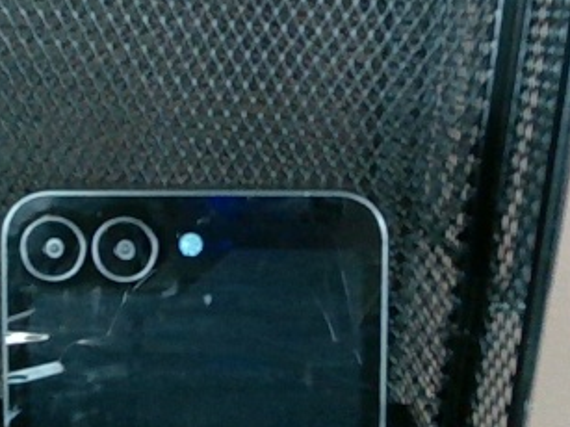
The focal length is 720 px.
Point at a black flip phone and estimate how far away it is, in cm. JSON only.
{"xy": [194, 335], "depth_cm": 13.6}
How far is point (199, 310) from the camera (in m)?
0.135
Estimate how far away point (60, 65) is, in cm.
25.8
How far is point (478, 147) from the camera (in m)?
0.149
